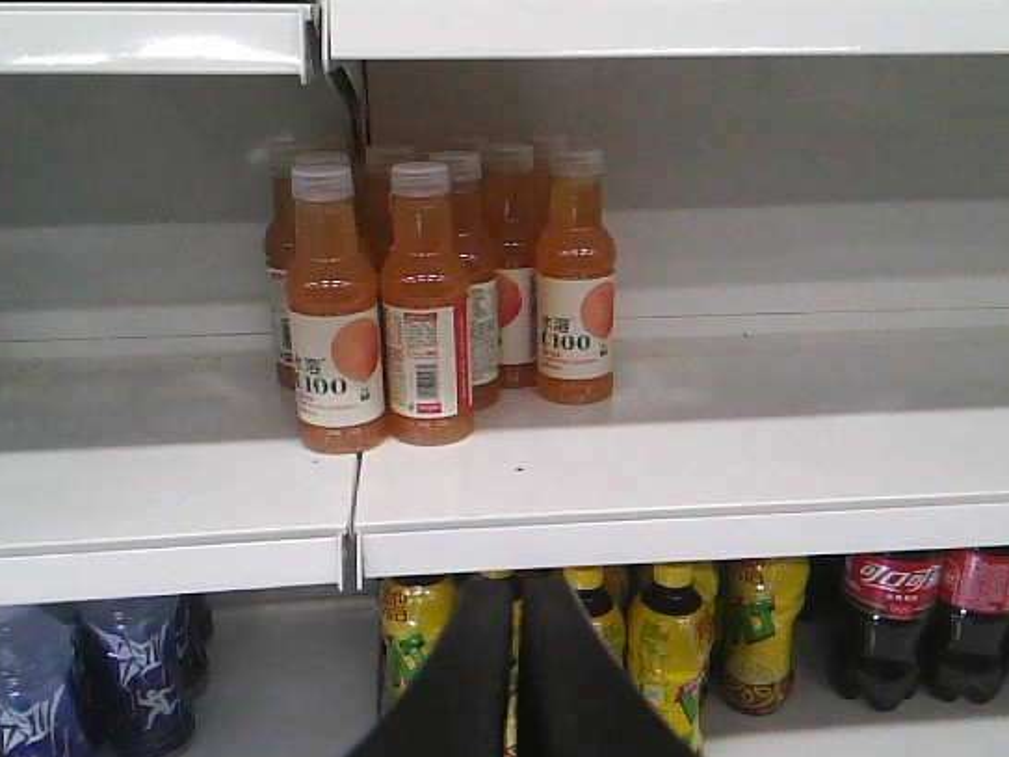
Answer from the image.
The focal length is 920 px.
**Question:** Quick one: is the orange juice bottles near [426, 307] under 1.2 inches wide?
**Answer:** No.

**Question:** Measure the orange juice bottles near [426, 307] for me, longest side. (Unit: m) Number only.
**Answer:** 0.199

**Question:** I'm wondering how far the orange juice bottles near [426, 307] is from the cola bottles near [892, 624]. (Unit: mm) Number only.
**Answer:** 494

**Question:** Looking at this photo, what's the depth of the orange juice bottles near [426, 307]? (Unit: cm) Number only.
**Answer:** 62.8

